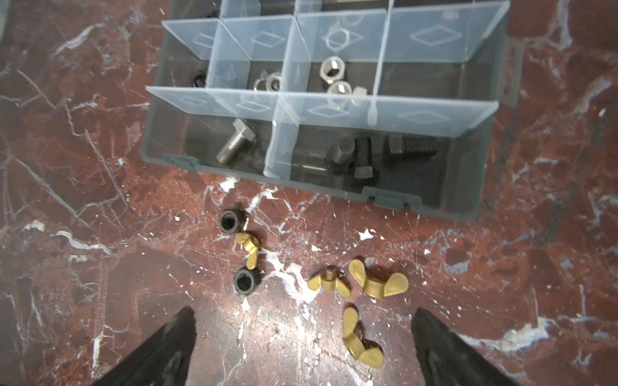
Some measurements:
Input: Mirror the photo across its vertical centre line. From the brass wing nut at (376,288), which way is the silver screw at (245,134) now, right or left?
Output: Right
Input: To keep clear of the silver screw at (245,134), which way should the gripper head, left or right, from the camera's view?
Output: Right
